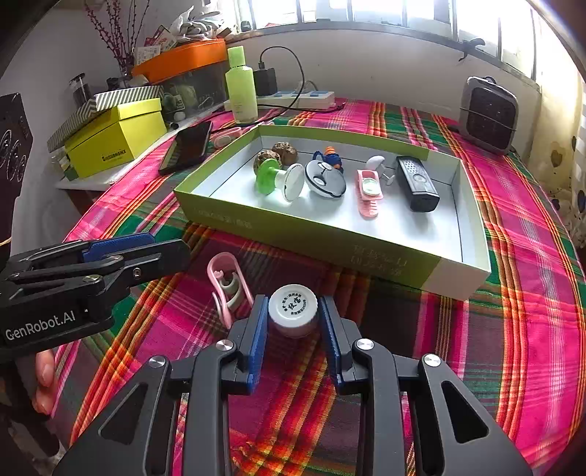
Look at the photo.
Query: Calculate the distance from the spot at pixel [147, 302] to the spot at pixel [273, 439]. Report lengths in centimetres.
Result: 13.1cm
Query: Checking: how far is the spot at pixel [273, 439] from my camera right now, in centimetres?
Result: 8.5cm
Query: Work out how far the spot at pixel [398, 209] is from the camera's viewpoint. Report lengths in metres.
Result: 0.180m
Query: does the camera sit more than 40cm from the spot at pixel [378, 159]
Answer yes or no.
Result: No
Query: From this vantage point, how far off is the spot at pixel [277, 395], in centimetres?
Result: 10.1cm
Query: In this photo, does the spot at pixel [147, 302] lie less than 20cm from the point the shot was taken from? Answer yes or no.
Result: Yes
